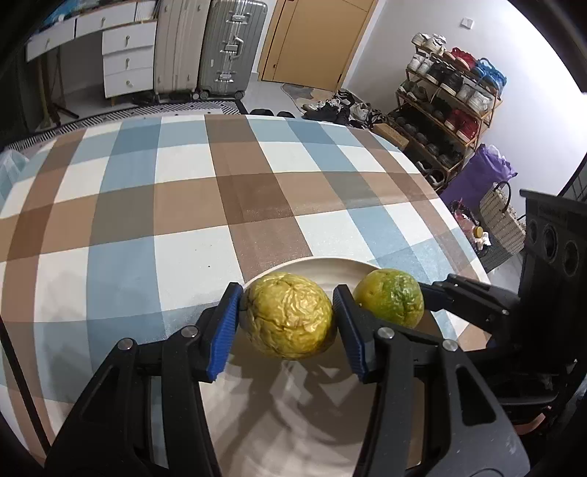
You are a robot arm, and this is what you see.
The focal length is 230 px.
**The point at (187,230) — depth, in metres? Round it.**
0.18

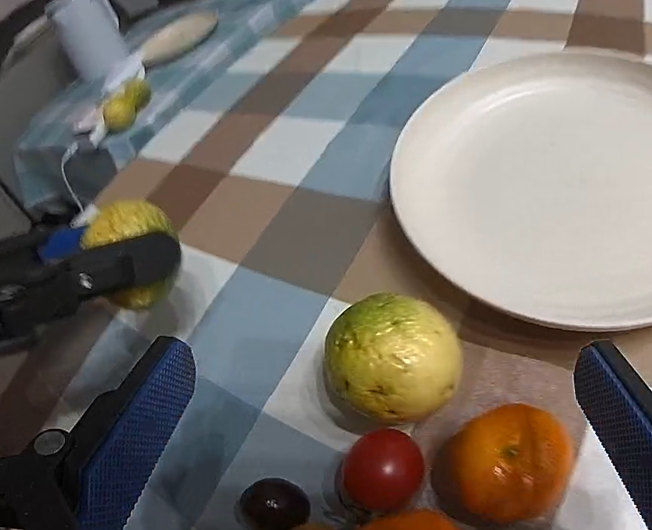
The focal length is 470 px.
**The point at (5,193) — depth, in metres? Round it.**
1.07

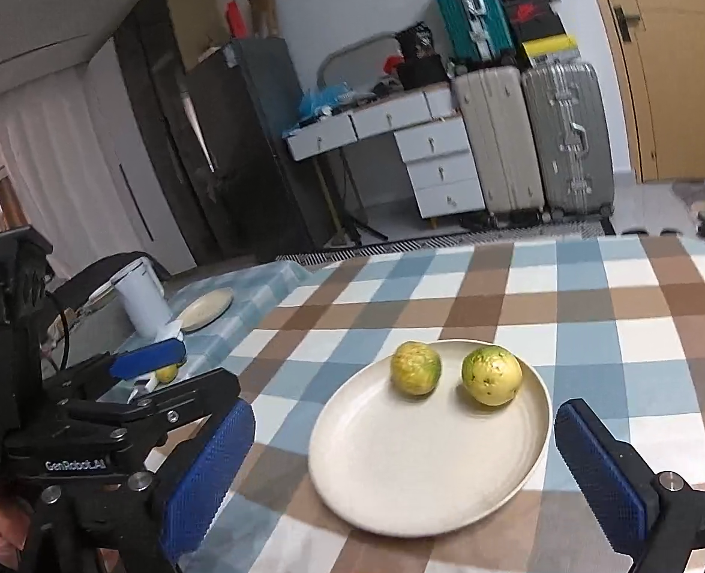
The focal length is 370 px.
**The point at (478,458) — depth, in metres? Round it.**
0.25

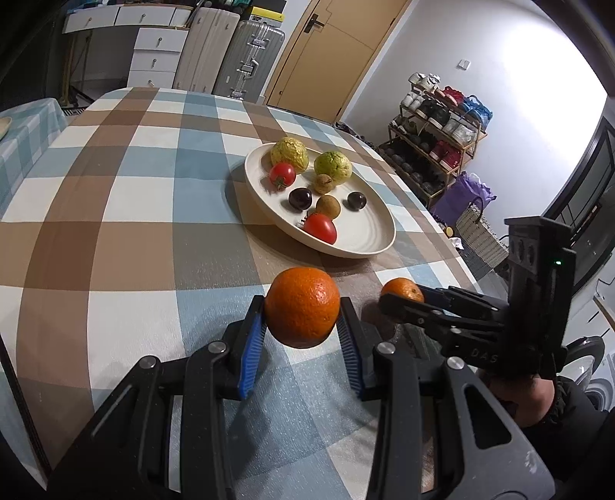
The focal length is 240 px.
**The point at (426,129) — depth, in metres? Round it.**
1.53

